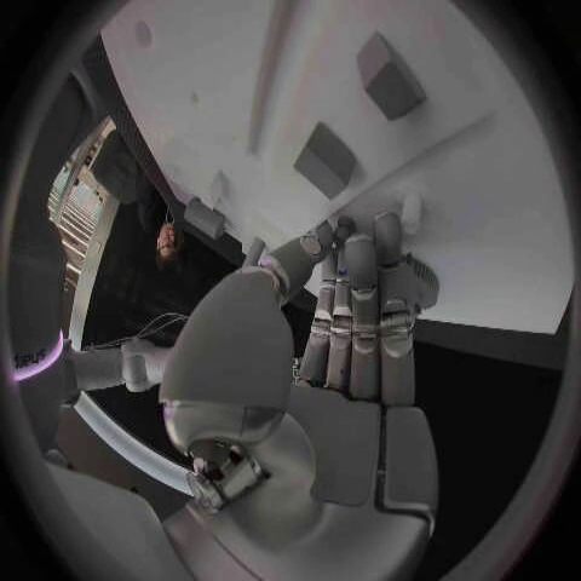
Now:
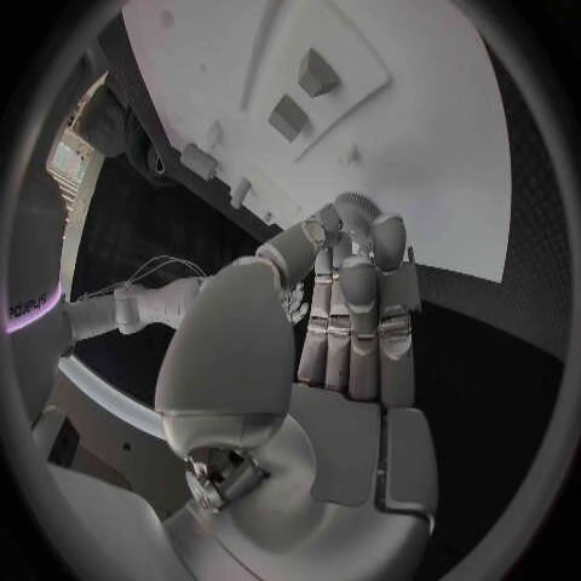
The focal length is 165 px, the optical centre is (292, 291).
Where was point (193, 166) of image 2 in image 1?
[198, 222]
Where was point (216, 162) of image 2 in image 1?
[224, 218]
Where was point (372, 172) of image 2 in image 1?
[435, 234]
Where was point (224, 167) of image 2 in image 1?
[234, 224]
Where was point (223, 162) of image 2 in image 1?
[232, 219]
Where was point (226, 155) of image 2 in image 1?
[235, 211]
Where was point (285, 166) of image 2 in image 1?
[310, 225]
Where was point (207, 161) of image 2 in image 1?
[213, 217]
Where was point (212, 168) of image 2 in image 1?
[220, 225]
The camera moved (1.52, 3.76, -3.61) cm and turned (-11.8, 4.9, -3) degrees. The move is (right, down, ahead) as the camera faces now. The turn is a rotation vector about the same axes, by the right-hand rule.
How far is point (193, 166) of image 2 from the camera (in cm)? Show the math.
In image 1: (198, 222)
Lens distortion: too large to triangulate
Depth ≈ 21.0 cm
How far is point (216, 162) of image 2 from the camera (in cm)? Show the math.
In image 1: (224, 218)
Lens distortion: too large to triangulate
Depth ≈ 22.6 cm
